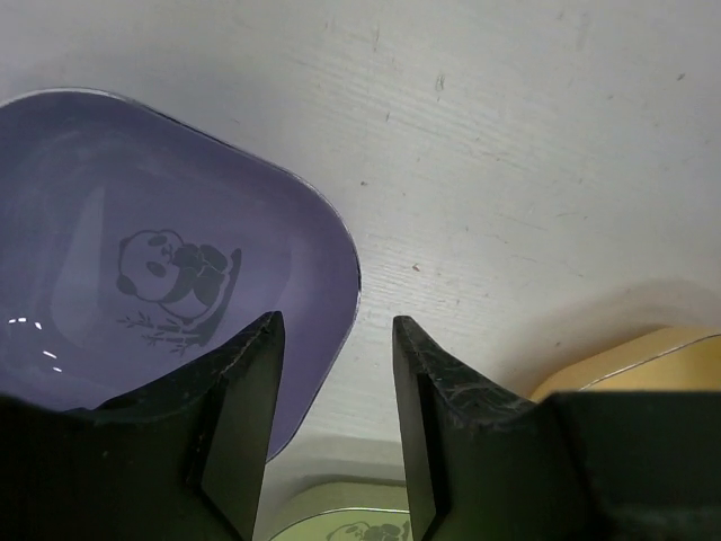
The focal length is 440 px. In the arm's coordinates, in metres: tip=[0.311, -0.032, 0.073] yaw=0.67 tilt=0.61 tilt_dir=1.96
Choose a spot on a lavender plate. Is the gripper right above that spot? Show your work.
Lavender plate: pixel (151, 237)
Where the gripper would land: (318, 275)
Error right in the image ≈ -0.069 m
Error up in the image ≈ 0.020 m
Image right, in the arm's axes = (cos(yaw), sin(yaw)) = (cos(0.67), sin(0.67)) = (0.784, 0.621)
Image up, in the arm's axes = (-sin(yaw), cos(yaw)) = (-0.621, 0.784)
Move = error right * image right + error up * image up = -0.069 * (0.784, 0.621) + 0.020 * (-0.621, 0.784) = (-0.067, -0.027) m
New position = tip + move = (0.311, -0.032) + (-0.067, -0.027) = (0.244, -0.059) m
Distance to move = sqrt((-0.067)^2 + (-0.027)^2) = 0.072 m
Lined up (within 0.02 m)? 0.072 >= 0.02, so no
